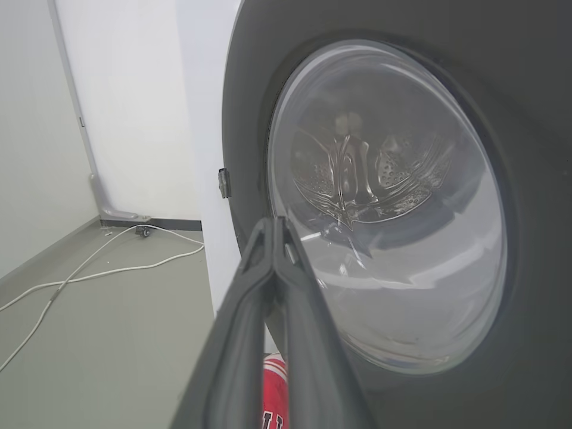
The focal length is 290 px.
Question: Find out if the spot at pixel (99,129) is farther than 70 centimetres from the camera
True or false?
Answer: true

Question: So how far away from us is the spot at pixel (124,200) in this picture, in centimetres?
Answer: 123.3 centimetres

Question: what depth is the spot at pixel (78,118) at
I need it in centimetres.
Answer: 108.6 centimetres

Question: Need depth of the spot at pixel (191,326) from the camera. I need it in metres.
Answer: 0.792 metres

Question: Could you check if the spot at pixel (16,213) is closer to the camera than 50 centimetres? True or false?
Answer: false

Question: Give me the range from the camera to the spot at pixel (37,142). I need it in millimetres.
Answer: 934 millimetres

